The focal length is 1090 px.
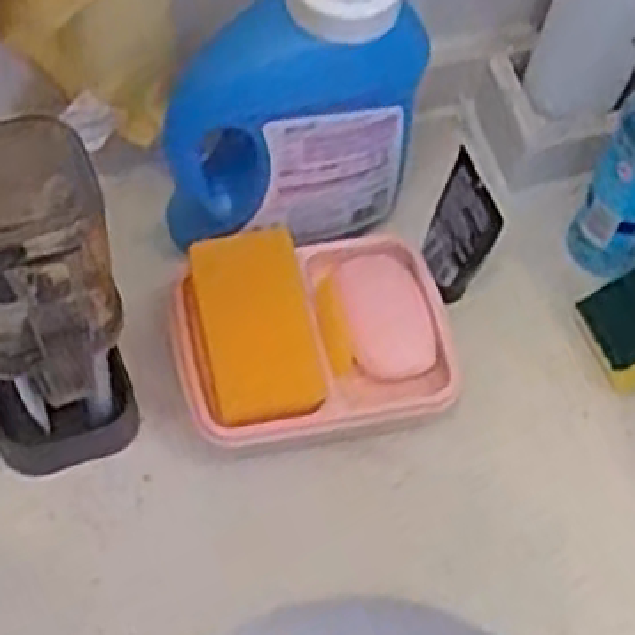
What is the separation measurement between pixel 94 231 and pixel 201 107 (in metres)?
0.13

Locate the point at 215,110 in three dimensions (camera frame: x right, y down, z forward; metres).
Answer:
(-0.054, -0.109, 0.585)

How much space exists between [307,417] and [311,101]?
0.17m

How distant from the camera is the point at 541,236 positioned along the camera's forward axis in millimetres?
707

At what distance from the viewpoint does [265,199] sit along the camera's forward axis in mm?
623

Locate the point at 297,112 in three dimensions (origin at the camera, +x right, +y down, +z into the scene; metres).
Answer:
(-0.011, -0.109, 0.592)

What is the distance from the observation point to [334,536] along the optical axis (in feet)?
2.00

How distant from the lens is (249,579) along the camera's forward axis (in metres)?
0.59

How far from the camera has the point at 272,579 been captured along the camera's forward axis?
59.5cm

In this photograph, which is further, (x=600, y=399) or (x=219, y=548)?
(x=600, y=399)

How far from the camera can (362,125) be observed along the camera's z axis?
0.60m

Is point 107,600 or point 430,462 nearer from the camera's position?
point 107,600

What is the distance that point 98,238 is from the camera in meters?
0.48

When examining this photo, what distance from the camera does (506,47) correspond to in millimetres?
701

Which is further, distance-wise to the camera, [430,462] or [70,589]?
[430,462]

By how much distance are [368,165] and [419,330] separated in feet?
0.32

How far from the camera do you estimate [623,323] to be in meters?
0.66

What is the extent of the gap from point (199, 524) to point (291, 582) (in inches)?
2.39

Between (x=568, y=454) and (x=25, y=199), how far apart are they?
349mm

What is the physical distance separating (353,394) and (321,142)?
0.14 m

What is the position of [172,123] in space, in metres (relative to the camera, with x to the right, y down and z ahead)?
(-0.078, -0.104, 0.593)
